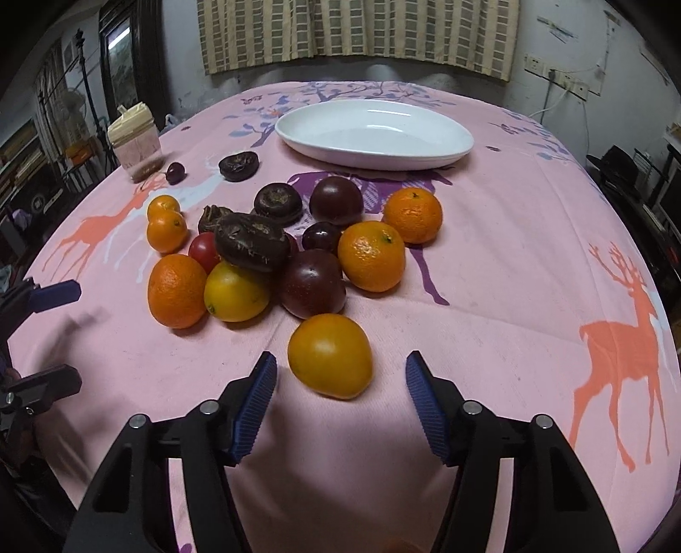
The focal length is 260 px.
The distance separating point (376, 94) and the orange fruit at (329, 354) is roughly 60.8 cm.
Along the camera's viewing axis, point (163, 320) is 13.1 cm out.
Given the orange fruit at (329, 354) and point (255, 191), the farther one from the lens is point (255, 191).
